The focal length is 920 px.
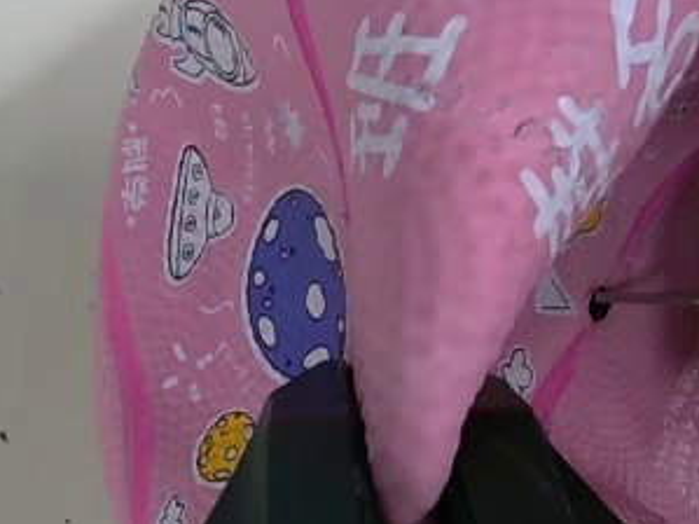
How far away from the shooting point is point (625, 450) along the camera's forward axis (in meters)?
0.16

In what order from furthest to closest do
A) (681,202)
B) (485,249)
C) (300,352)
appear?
(681,202), (300,352), (485,249)

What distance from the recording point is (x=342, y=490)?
2.58 inches

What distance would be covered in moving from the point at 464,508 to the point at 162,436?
0.08 meters

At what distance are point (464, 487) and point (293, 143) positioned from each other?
57 millimetres

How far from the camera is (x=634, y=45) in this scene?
71 millimetres

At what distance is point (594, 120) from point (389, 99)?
0.60 inches

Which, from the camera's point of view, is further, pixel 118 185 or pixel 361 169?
pixel 118 185

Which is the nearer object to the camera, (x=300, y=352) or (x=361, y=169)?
(x=361, y=169)

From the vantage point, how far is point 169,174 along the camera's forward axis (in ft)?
0.45

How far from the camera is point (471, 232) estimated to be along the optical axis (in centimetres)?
6.5

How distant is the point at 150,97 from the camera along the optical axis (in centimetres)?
14.0

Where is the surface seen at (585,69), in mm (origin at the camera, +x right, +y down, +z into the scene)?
(17, -14, 69)

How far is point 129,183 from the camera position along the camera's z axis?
0.475ft

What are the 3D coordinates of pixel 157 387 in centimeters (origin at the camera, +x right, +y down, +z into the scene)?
(-2.9, 1.9, 13.8)

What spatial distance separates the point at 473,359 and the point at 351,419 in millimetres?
12

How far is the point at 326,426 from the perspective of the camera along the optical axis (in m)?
0.07

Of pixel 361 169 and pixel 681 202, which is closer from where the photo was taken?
pixel 361 169

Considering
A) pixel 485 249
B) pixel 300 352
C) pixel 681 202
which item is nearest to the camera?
pixel 485 249

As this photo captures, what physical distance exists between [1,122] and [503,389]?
21.0 cm

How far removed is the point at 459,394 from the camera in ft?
0.22

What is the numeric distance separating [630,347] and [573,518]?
0.11 meters

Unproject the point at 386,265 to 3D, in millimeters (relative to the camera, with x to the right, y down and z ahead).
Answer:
(3, 0, 69)
